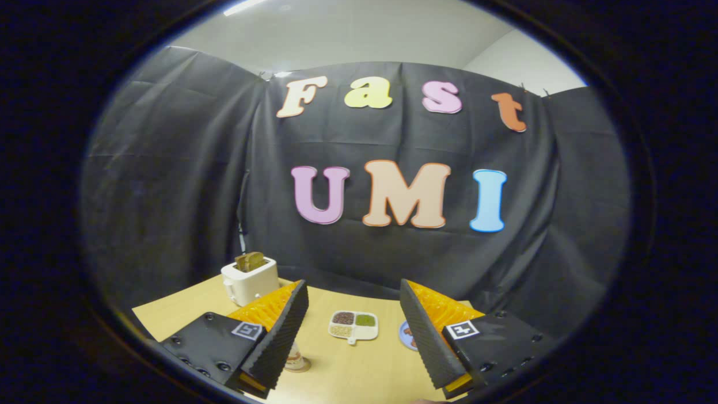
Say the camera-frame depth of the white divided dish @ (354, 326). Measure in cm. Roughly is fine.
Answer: Roughly 47 cm from the viewpoint.
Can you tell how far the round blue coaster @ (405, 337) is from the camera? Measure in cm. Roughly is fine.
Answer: Depth: 40 cm.
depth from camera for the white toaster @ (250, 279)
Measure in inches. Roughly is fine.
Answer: Roughly 20 in from the viewpoint.
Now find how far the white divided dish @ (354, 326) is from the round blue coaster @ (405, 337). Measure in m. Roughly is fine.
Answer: About 0.17 m apart.
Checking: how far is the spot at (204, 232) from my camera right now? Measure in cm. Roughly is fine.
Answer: I'd say 74 cm.
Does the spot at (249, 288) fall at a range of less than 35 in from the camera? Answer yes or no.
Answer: yes
